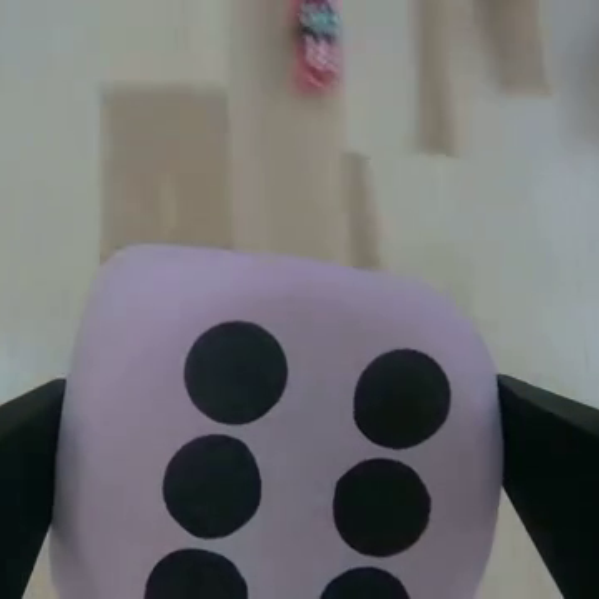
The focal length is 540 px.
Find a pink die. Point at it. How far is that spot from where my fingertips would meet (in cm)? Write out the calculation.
Where the fingertips would meet: at (286, 399), depth ≈ 11.0 cm
Pink die: at (278, 458), depth ≈ 8.9 cm
Forward = object depth - fingertip depth = 8.9 - 11.0 = -2.1 cm
Right of the fingertips ≈ -0.3 cm
Down from the fingertips ≈ 0.6 cm
Straight-line distance = √(forward² + right² + down²) = √((-2.1)² + (-0.3)² + 0.6²) = 2.2 cm
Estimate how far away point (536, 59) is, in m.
0.22
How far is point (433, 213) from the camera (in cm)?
20.4
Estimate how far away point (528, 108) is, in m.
0.21
